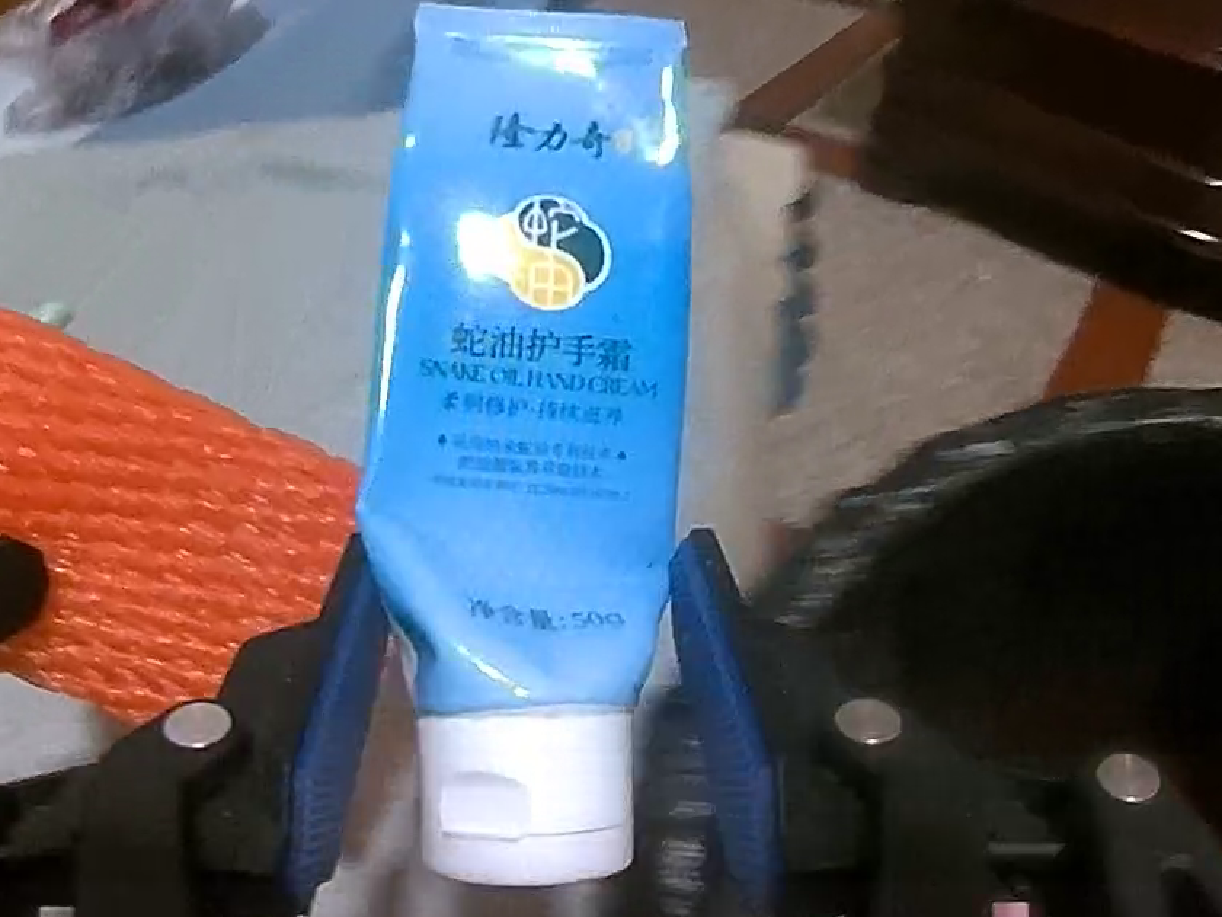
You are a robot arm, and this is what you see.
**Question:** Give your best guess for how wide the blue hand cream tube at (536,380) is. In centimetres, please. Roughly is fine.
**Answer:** 4cm.

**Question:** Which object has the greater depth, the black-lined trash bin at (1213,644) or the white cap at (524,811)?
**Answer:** The black-lined trash bin.

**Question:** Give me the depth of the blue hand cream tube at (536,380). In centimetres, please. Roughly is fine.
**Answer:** 12cm.

